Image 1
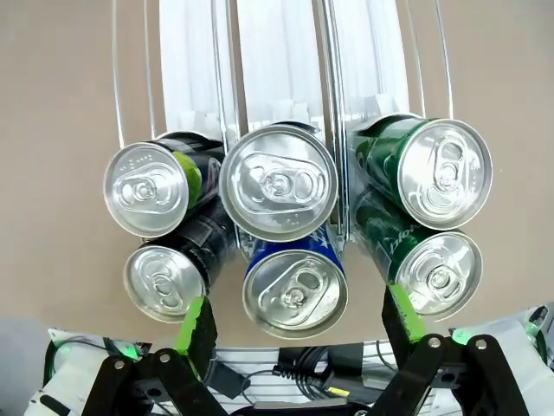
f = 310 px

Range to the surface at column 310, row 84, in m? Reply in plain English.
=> 0.246 m from the camera.
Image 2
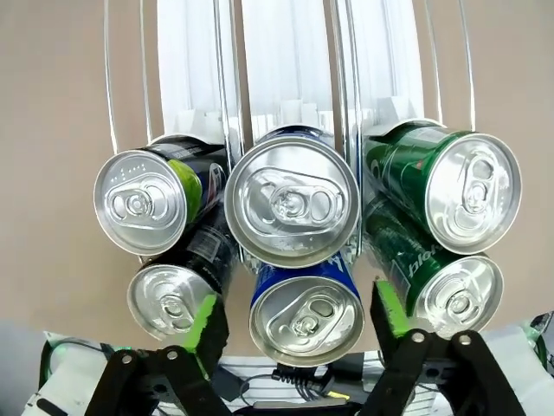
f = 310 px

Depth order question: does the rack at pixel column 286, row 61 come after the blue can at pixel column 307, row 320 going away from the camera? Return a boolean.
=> true
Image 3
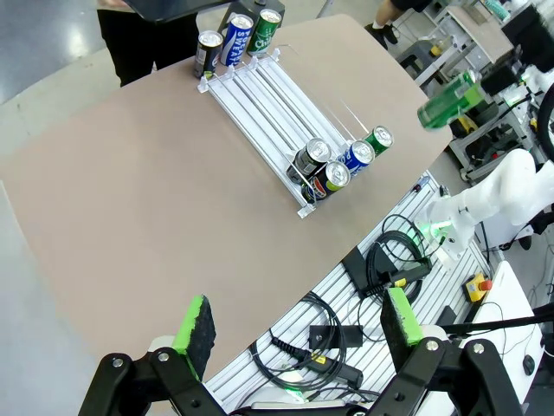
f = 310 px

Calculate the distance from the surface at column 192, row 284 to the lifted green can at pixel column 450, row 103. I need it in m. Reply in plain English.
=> approx 0.529 m
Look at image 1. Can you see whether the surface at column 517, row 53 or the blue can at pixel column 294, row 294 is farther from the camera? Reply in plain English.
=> It would be the surface at column 517, row 53.
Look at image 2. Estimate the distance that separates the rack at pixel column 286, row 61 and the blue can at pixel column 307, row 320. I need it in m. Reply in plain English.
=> Best guess: 0.187 m.
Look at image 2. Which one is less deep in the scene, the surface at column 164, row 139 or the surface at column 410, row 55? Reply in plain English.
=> Pretty sure it's the surface at column 164, row 139.
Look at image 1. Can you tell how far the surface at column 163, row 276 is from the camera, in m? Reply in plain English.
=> It's roughly 0.169 m from the lens.
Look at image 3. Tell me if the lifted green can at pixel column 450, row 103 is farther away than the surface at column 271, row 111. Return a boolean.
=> false
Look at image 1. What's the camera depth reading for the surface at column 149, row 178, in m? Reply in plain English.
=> 0.152 m.
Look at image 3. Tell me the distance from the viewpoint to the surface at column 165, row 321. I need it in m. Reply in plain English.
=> It's about 0.509 m away.
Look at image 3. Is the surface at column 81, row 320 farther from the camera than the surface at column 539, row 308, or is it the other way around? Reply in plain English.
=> The surface at column 539, row 308 is the more distant one.
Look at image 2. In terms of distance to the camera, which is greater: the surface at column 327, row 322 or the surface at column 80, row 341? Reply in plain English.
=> The surface at column 80, row 341, by depth.
